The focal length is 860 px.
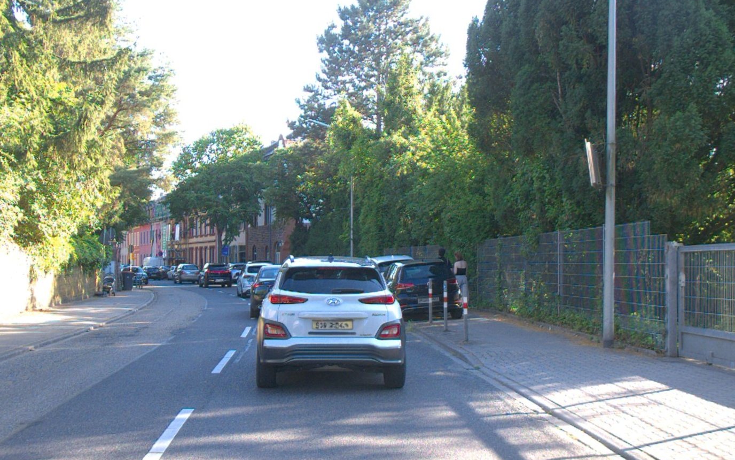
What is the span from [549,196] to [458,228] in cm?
855

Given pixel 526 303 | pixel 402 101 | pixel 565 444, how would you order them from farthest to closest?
1. pixel 402 101
2. pixel 526 303
3. pixel 565 444

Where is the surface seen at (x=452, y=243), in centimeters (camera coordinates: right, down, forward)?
(281, 43, 2875)

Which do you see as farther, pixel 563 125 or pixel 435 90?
pixel 435 90

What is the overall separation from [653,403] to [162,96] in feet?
142

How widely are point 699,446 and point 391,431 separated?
258 cm

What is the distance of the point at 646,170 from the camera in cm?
1469

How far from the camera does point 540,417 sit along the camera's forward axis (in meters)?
8.65

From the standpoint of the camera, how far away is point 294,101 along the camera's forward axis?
170 feet

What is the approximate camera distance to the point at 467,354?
13899mm

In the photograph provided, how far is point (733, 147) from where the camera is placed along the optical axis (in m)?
14.1

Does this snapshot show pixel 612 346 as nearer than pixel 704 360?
No

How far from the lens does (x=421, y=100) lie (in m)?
47.5

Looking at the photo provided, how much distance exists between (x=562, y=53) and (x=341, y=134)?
87.3ft

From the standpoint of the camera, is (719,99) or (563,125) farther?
(563,125)

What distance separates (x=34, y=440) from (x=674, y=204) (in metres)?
10.2

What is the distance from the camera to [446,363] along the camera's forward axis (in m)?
13.2

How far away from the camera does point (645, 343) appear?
13464mm

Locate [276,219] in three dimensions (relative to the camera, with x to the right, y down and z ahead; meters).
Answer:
(-6.81, -0.78, 64.47)

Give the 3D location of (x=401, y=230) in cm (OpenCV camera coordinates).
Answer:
(142, 0, 3607)

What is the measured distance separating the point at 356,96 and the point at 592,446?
4239cm

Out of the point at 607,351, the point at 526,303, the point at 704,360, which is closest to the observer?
the point at 704,360

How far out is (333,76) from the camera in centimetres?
5189
